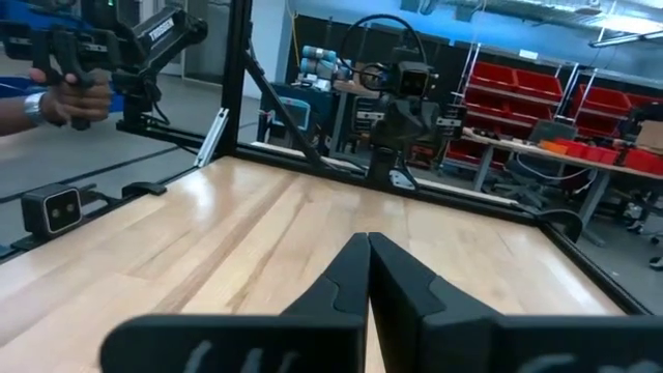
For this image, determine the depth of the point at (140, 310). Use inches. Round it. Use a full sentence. The distance between the lens and the point at (140, 310) is 12 in.
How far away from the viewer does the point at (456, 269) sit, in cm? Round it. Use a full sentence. The distance from the camera to the point at (456, 269) is 49 cm.
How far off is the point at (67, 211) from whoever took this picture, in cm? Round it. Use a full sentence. The camera is separated from the point at (67, 211) by 38 cm.
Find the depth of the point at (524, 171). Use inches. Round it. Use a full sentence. The point at (524, 171) has a depth from the camera of 139 in.
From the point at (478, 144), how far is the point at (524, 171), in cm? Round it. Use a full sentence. The point at (478, 144) and the point at (524, 171) sit about 56 cm from each other.
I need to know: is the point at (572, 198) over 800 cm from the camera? No.
